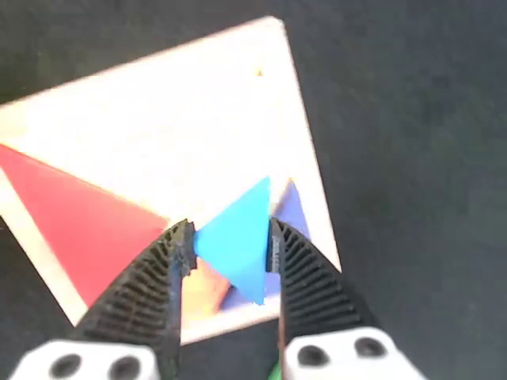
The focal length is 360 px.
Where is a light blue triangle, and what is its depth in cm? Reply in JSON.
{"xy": [231, 241], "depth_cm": 12.6}
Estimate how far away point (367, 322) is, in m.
0.085
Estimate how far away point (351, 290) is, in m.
0.096
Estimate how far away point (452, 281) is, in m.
0.199
